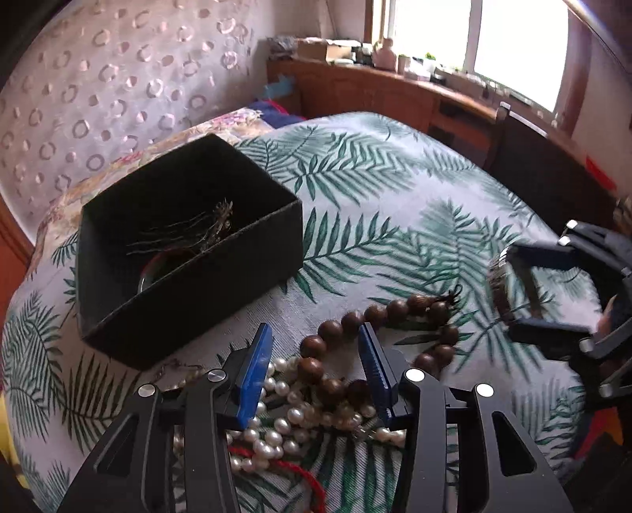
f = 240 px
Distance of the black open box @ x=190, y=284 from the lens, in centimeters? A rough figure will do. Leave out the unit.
10
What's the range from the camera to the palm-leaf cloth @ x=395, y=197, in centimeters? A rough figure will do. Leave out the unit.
21
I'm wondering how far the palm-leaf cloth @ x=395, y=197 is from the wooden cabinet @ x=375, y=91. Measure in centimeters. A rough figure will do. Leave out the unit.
129
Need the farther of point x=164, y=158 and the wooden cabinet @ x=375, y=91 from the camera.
wooden cabinet @ x=375, y=91
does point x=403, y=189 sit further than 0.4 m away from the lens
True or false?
false
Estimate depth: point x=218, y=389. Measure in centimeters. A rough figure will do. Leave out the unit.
7
